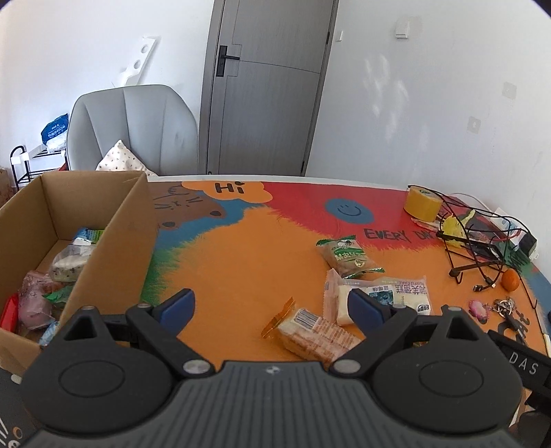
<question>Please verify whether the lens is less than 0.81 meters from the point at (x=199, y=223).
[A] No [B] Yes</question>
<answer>[B] Yes</answer>
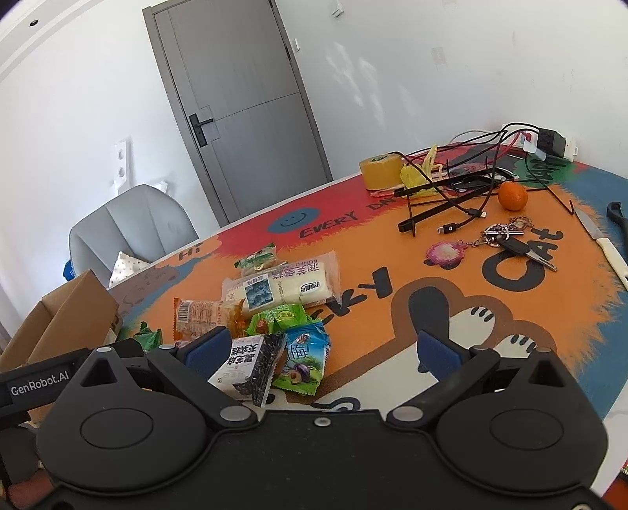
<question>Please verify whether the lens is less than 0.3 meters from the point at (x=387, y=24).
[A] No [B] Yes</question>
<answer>[A] No</answer>
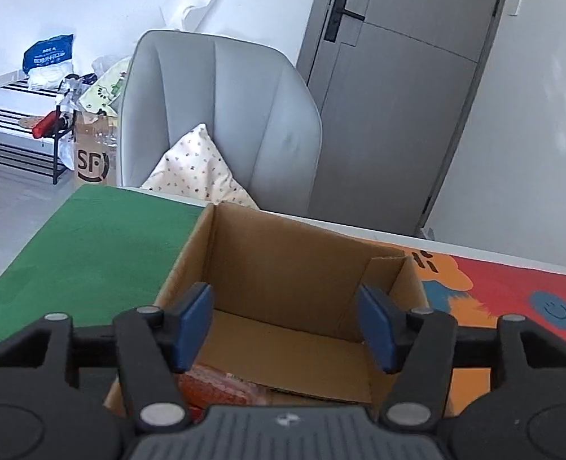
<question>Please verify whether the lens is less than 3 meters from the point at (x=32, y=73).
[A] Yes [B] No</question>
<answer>[A] Yes</answer>
